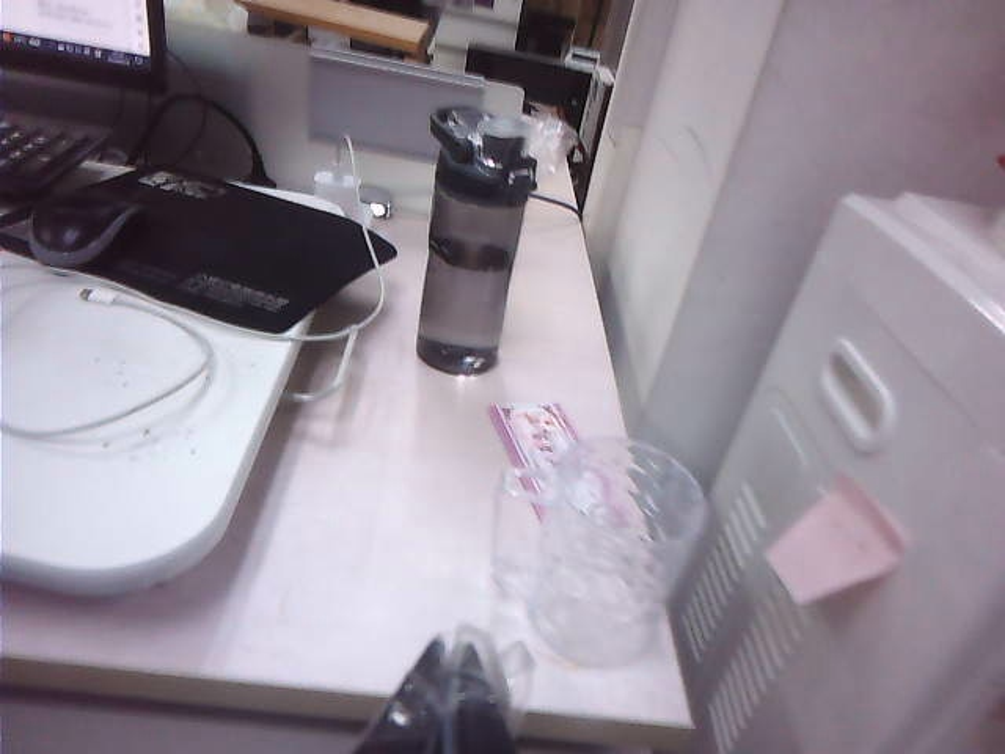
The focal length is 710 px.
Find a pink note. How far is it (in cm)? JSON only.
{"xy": [833, 542], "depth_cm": 42.7}
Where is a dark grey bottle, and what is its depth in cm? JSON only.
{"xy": [468, 236], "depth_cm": 52.9}
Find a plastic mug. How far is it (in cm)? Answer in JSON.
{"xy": [605, 556], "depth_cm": 34.1}
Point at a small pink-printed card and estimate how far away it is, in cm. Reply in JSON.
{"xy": [534, 442], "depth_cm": 53.0}
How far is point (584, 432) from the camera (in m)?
0.553
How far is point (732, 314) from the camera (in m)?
0.577
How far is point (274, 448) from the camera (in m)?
0.482
